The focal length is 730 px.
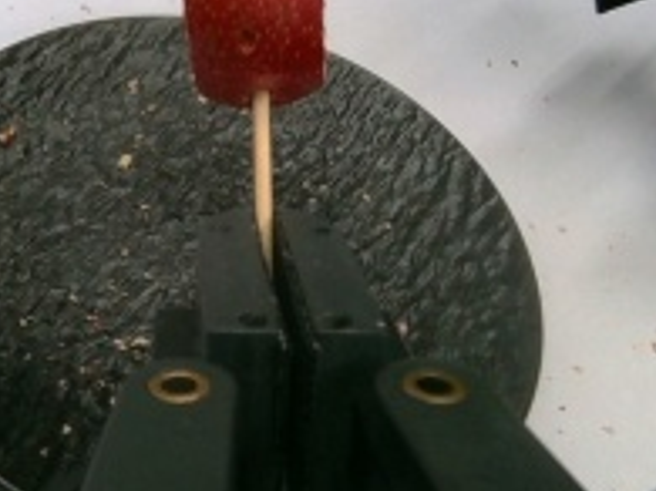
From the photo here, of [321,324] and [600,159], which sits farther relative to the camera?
[600,159]

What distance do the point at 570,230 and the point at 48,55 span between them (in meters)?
0.21

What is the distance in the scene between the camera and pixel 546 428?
247 millimetres

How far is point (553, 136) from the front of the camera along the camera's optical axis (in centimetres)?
34.9

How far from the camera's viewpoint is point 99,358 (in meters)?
0.20

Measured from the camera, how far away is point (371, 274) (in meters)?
0.25

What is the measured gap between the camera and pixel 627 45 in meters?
0.42

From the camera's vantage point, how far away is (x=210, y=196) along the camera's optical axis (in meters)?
0.25

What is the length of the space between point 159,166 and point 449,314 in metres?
0.11

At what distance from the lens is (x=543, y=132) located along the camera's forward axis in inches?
13.71

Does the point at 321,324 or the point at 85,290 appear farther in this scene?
the point at 85,290

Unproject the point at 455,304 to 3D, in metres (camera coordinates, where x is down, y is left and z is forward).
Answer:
(0.019, -0.039, 0.246)

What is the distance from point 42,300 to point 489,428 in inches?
6.48

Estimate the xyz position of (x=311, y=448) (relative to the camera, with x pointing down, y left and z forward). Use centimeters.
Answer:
(2.2, 0.2, 8.0)

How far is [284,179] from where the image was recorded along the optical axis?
0.879 feet

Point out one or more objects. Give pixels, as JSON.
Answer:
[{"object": "thin wooden skewer", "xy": [260, 169]}]

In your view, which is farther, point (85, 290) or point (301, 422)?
point (85, 290)

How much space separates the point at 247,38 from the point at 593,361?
0.696 feet
